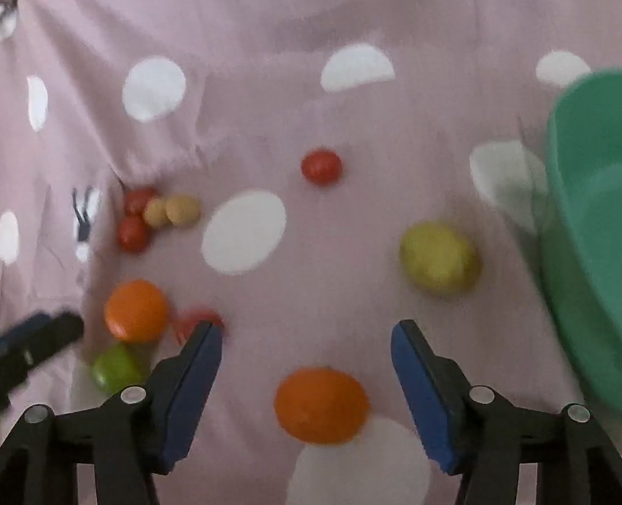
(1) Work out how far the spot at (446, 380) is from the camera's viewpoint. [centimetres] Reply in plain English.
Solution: The spot at (446, 380) lies at roughly 8 cm from the camera.
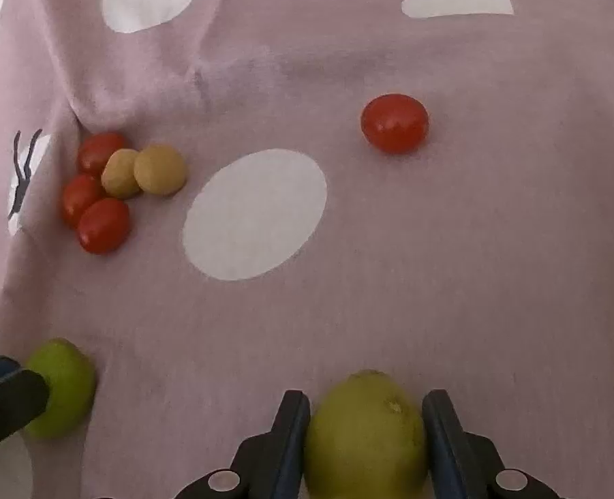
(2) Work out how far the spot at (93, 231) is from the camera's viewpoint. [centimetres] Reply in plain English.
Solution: The spot at (93, 231) lies at roughly 19 cm from the camera.
